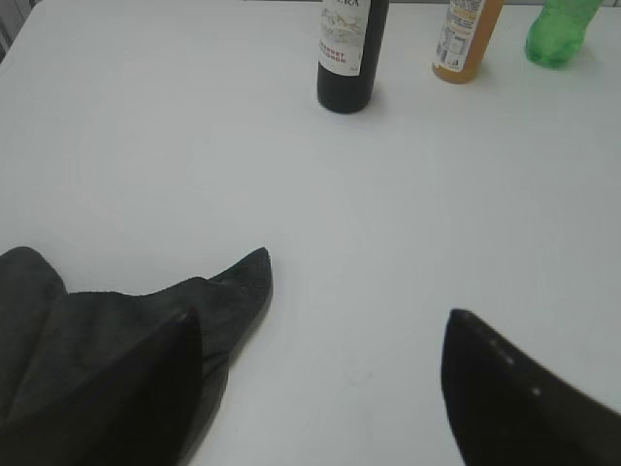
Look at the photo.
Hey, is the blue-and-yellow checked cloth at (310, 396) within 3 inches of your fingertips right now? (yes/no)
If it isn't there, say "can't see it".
can't see it

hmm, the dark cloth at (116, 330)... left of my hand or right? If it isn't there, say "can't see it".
left

